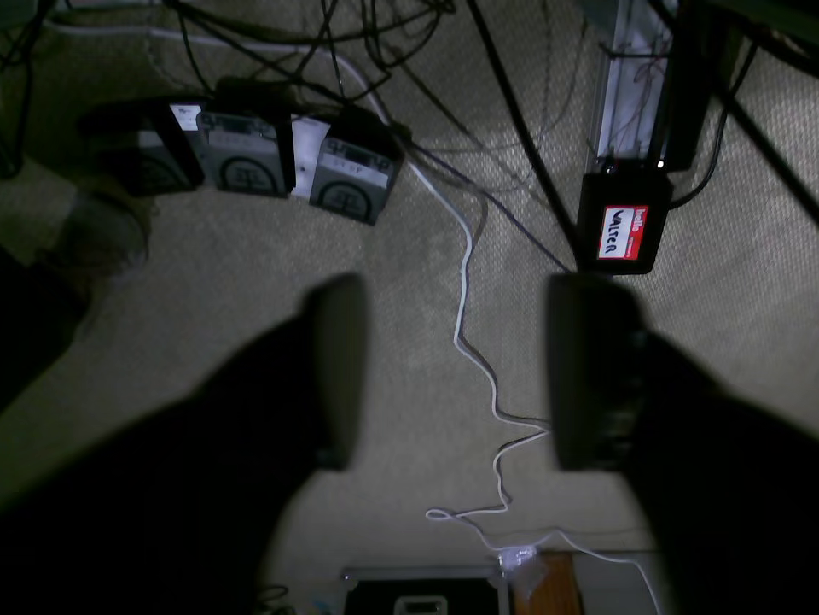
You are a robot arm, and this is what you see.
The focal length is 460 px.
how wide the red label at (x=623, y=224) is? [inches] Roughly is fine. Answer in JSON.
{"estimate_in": 2}
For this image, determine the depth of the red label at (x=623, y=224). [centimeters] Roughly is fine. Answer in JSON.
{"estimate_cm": 57}
